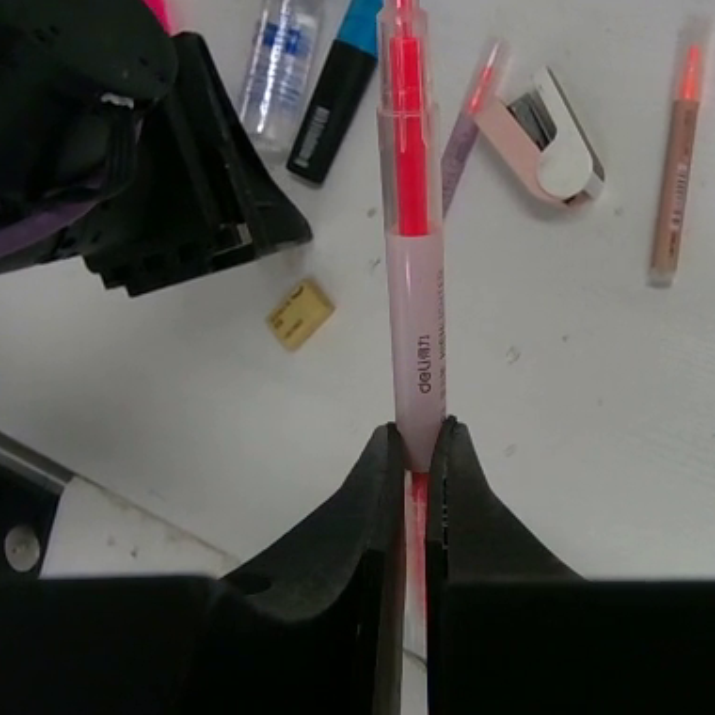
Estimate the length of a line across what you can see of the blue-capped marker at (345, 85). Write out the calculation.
Physical size ≈ 2.6 cm
Endpoints: (319, 75), (363, 92)
Size in the image = √((363 - 319)² + (92 - 75)²) = 47 px
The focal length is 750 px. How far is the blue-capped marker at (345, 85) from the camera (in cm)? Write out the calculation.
Depth = focal length × physical size / size in the image = 750 × 2.6 / 47 = 41.5 cm
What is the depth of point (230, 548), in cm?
41.9
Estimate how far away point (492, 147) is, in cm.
37.0
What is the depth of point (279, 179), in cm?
41.6
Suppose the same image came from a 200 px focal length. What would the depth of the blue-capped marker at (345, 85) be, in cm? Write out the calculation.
Depth = focal length × physical size / size in the image = 200 × 2.6 / 47 = 11.1 cm
